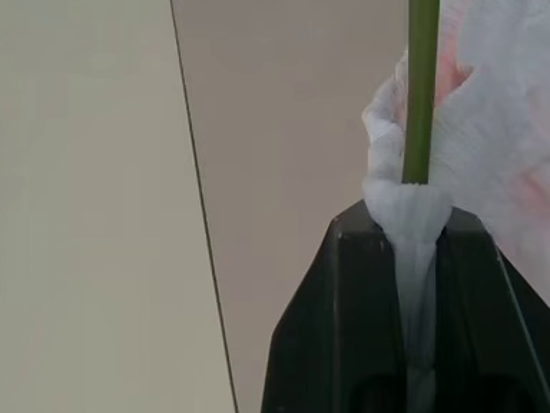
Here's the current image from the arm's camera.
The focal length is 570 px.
> I'd like the distance from the camera to the surface at (449, 303). (Unit: centimeters) Number only.
6.7
> Can you tell how far the surface at (530, 399) is from the camera in centimeters? Number only.
5.7
> What is the distance between the camera and the surface at (423, 198) in centimeters? Number only.
7.4
> In three-dimensional space, how far apart are the surface at (454, 352) and the surface at (530, 399) in centimeters? Number only.
1.0
> From this vantage point, how far off is the surface at (383, 268) in centimeters? Number only.
6.8
> Could you estimate how far the surface at (421, 263) is from the camera in centimeters? Number only.
7.3
